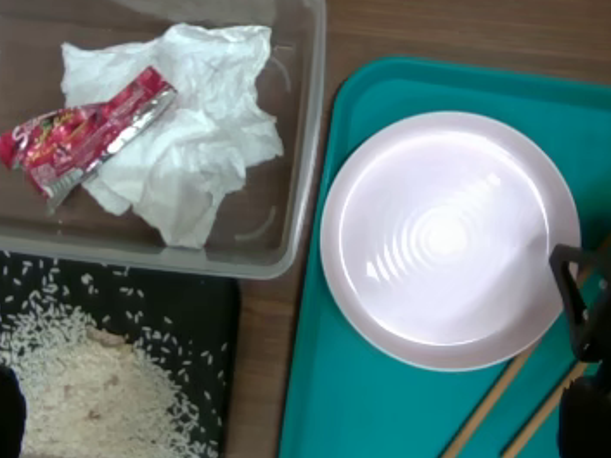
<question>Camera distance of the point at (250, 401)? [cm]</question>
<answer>42.9 centimeters from the camera.</answer>
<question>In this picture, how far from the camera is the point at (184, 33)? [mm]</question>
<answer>It's roughly 409 millimeters from the lens.</answer>
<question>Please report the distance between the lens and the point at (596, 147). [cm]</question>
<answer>It's about 42.9 centimeters away.</answer>
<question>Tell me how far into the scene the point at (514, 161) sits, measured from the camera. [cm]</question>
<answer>It's 41.4 centimeters away.</answer>
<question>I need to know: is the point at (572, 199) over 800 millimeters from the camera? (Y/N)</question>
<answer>N</answer>
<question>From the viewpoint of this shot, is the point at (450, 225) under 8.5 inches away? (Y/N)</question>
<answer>N</answer>
